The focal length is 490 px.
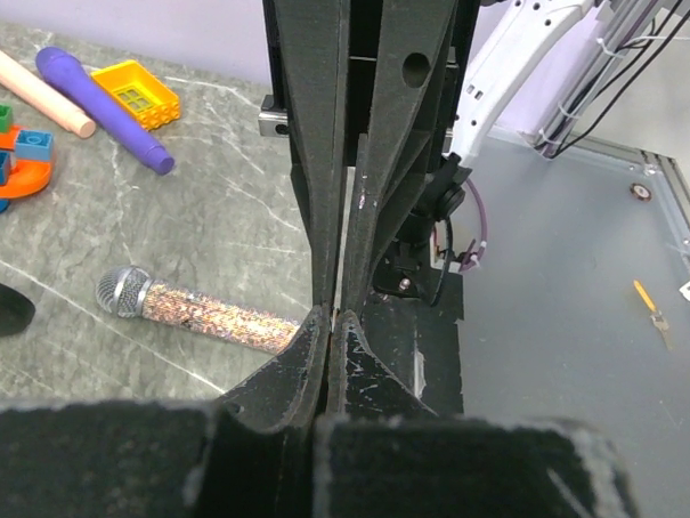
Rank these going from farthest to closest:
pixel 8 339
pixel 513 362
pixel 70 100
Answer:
pixel 70 100 > pixel 513 362 > pixel 8 339

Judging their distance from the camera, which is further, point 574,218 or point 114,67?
point 574,218

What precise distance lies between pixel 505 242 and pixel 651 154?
0.459 m

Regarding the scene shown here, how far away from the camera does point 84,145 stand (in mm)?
609

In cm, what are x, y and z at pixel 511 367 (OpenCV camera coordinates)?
(18.9, 12.3, 55.2)

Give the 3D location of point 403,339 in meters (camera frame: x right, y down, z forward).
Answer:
(0.065, 0.089, 0.543)

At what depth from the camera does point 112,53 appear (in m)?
0.731

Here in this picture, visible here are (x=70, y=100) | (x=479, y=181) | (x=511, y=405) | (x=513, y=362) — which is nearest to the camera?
(x=511, y=405)

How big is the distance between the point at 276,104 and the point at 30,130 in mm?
549

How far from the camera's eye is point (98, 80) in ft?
2.121

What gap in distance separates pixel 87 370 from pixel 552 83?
752 mm

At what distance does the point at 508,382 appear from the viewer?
0.540 meters

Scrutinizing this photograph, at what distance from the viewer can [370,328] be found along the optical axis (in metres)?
0.543

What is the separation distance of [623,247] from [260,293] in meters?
0.546

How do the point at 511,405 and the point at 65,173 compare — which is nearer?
the point at 511,405

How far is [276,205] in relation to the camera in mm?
624

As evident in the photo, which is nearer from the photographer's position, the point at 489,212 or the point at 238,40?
the point at 489,212

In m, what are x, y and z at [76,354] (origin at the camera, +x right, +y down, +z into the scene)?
(-0.248, 0.088, 0.459)

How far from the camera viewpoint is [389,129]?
144 millimetres

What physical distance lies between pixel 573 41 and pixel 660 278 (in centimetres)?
37.3

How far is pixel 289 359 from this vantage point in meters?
0.102

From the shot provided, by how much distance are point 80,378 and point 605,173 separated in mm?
822

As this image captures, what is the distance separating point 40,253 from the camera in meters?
0.511
